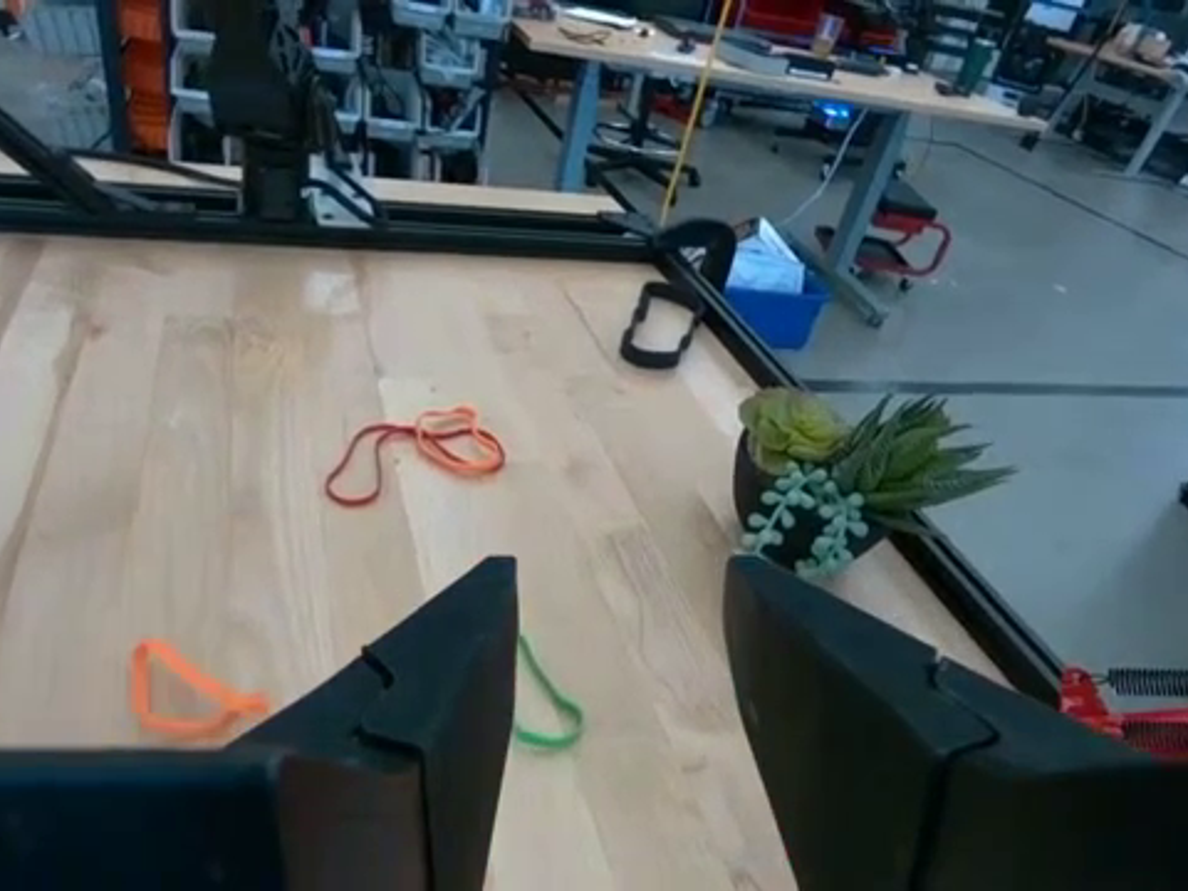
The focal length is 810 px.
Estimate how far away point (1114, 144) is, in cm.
515.8
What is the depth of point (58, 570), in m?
0.37
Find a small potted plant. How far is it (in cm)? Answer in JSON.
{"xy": [837, 481], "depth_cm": 42.0}
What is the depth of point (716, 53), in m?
2.31
